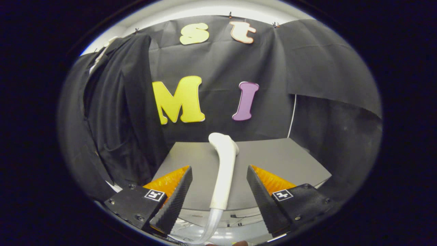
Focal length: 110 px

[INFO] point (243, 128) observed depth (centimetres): 82.8
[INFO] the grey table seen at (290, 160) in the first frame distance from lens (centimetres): 31.6
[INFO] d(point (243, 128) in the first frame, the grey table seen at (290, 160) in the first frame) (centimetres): 53.0
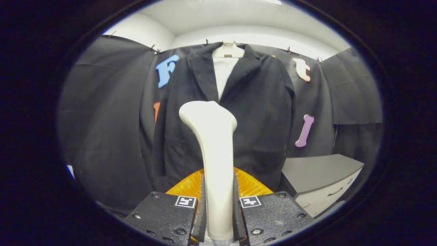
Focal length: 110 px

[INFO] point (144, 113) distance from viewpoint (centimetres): 78.8
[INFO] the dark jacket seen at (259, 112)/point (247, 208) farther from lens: dark jacket seen at (259, 112)
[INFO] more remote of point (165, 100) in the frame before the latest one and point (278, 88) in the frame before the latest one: point (278, 88) in the frame before the latest one
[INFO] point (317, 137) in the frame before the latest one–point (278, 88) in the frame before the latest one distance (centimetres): 46.6
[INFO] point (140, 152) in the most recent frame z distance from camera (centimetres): 75.6
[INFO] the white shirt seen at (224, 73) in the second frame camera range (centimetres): 30.7
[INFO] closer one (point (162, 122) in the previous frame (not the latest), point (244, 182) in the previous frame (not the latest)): point (244, 182) in the previous frame (not the latest)
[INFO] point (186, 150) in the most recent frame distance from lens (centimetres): 28.7
